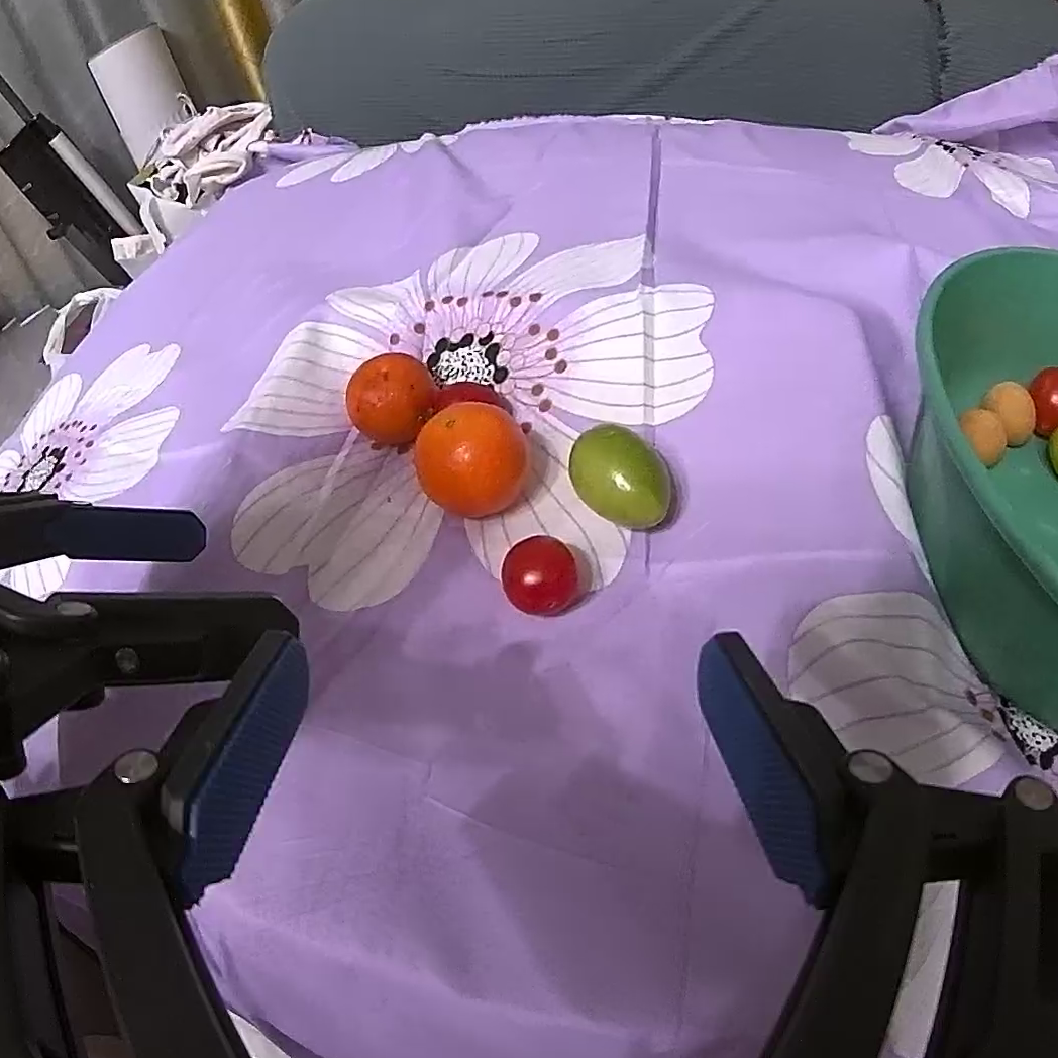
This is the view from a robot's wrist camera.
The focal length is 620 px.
### Let me know whether the orange at (469, 454) exceeds 7 centimeters in width.
Nope.

### To pick up the shiny red fruit at (537, 568), how wide is it across?
2.6 centimeters.

### What's the z-distance of the orange at (469, 454) from the camera?
22.7 centimeters.

### Estimate the distance from the camera to the shiny red fruit at (537, 568).
20.4 centimeters.

